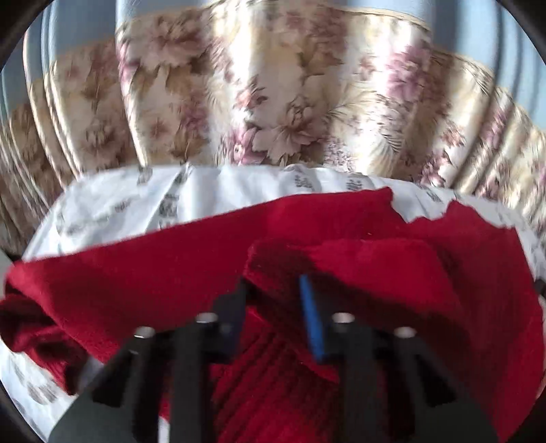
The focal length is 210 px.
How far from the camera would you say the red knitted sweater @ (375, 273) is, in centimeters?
11.8 centimeters
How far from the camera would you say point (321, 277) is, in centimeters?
11.6 centimeters
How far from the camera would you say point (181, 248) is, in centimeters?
14.7 centimeters
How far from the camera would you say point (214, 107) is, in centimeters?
36.5 centimeters
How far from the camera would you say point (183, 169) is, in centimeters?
23.6 centimeters
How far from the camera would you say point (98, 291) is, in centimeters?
10.7 centimeters
